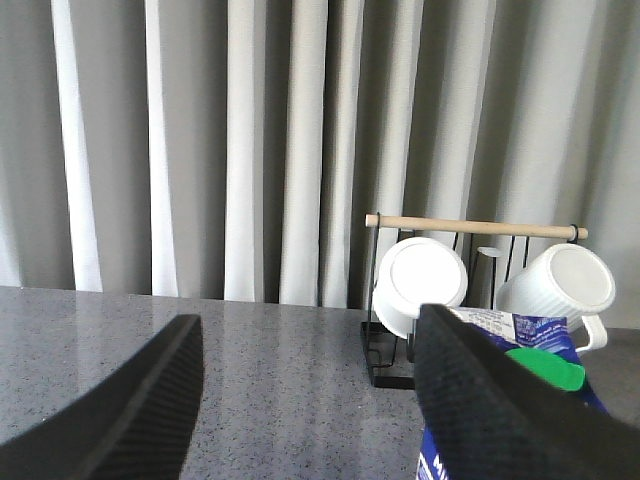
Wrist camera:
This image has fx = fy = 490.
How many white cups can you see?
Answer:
I can see two white cups.
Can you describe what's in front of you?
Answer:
I see a speckled grey surface with pale, pleated curtain-like material behind it. On the right, white cups sit on a black rack with a wooden bar, and a blue and white package with a green cap is in front of them. My dark gripper fingers are blurred at the bottom of the view.
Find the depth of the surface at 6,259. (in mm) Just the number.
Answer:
737
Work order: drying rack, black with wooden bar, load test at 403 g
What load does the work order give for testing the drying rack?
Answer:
The work order gives a test load of 403 g.
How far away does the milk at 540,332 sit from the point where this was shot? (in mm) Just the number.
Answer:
255
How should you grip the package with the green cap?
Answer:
Gently, without squeezing it hard.
